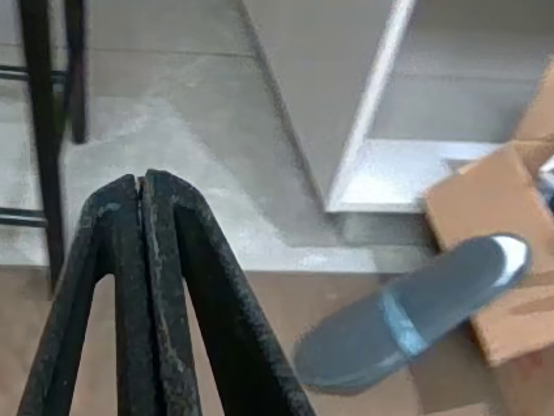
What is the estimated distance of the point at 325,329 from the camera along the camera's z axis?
1.063 m

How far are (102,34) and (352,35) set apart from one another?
68.1 centimetres

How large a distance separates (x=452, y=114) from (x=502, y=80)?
14.5 cm

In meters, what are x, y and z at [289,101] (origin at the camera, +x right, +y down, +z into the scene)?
(0.010, -0.163, 1.333)

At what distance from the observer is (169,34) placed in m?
1.662

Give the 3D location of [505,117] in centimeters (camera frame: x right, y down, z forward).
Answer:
(33.4, -13.9, 141.0)

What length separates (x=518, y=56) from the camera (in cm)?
149.4

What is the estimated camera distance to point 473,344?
1.176m

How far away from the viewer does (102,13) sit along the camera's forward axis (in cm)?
167.6

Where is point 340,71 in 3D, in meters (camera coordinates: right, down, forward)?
(0.072, -0.175, 1.133)

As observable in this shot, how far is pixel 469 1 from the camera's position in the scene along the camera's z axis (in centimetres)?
143.4

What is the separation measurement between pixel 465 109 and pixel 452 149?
138mm

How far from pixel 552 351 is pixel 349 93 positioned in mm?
378

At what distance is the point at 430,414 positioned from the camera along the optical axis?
1071 mm

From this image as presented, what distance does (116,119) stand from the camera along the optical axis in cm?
140.6

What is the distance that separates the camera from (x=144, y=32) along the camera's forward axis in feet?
5.425

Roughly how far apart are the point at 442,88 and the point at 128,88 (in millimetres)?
518
